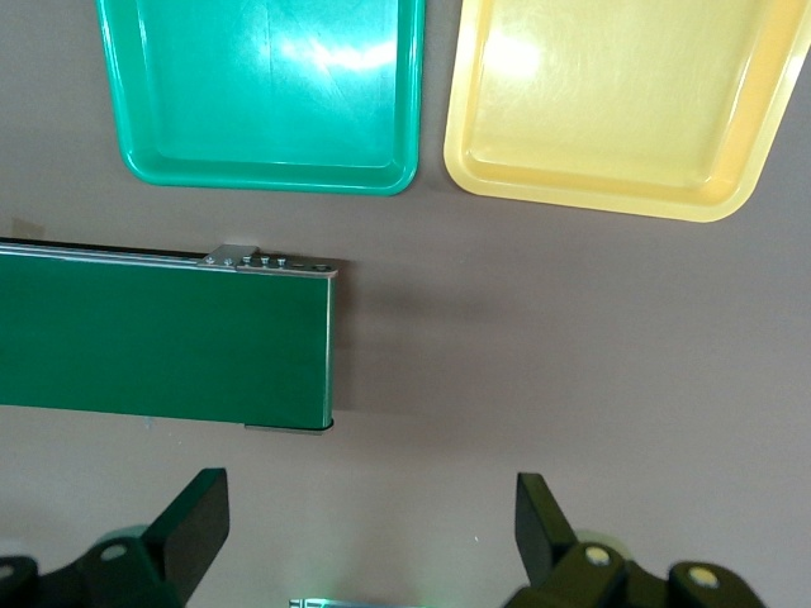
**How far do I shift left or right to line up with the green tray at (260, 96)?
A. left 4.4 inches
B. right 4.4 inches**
A.

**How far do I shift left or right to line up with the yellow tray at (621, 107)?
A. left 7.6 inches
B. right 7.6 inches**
B.

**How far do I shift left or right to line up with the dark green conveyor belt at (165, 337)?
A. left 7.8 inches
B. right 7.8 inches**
A.

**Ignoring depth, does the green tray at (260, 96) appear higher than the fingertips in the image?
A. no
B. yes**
B.

